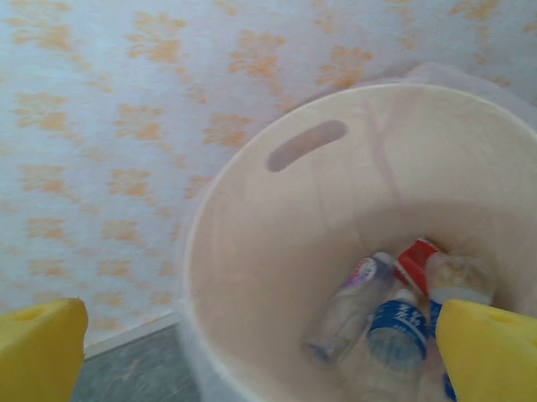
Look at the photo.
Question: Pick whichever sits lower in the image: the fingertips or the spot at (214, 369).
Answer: the spot at (214, 369)

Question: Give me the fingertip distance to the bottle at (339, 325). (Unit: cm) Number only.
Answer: 35.1

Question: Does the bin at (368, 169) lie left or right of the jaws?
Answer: right

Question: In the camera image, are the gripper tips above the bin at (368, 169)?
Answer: nope

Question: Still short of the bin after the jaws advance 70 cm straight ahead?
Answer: nope

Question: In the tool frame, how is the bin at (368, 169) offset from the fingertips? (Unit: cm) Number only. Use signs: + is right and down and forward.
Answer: 11.8, 8.1, 28.6

